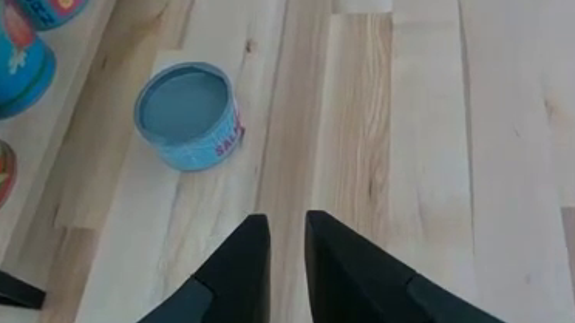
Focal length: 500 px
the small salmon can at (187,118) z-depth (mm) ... 324
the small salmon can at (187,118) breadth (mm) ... 62
